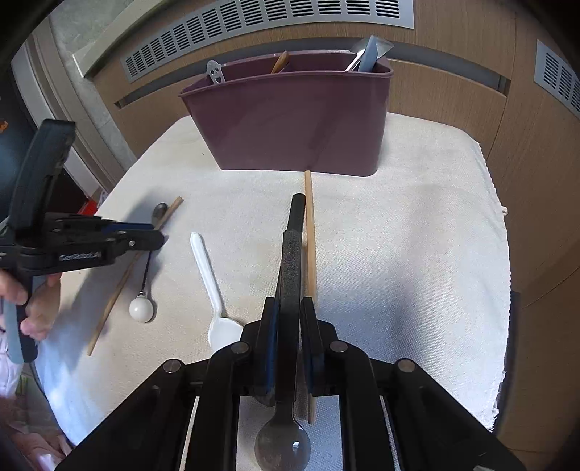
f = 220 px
1. How far apart, point to point, are the black-handled spoon at (291,253) and the white cloth at (398,253)?
77 mm
2. Find the depth of the maroon utensil caddy at (297,120).
160 mm
3. Distance, pixel (281,437) to the maroon utensil caddy at (297,120)?
214 mm
4. what is distance of the white cloth at (398,253) to the camera
146 mm
5. Does pixel (349,105) sit beyond the 270 mm mark from the camera? Return a boolean.
false
6. Please compare pixel (151,126) and the black-handled spoon at (291,253) and say which is nearer to the camera.
the black-handled spoon at (291,253)
7. What's the spatial distance between pixel (379,368) and the white plastic spoon at (208,268)?
143 mm
